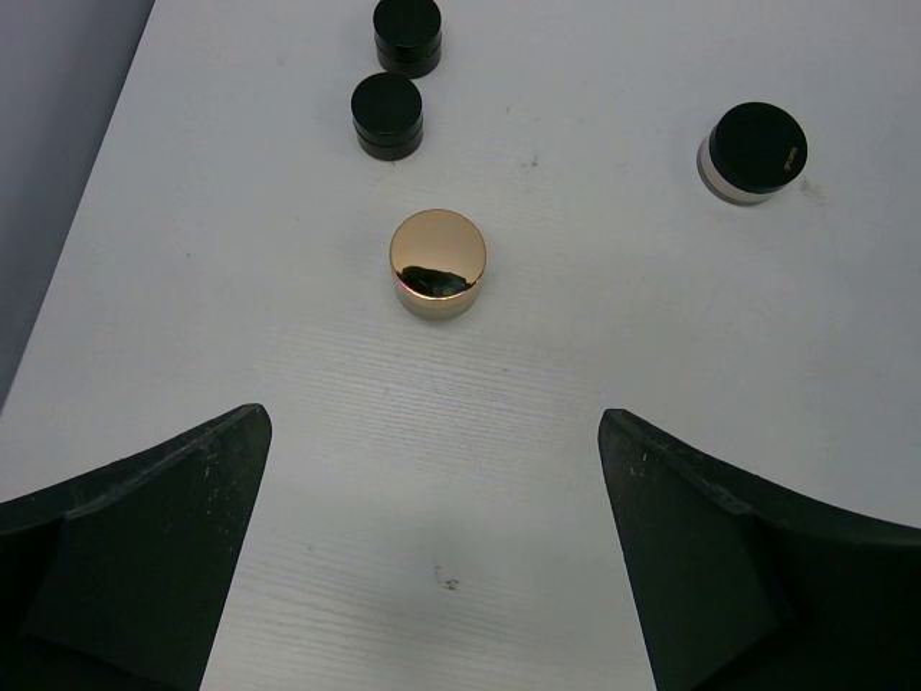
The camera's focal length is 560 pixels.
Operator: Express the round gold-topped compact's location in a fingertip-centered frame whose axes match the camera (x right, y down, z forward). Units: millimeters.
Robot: (-4, -76, 165)
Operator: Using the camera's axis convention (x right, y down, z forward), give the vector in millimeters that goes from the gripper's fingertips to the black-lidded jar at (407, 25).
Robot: (-24, -230, 210)
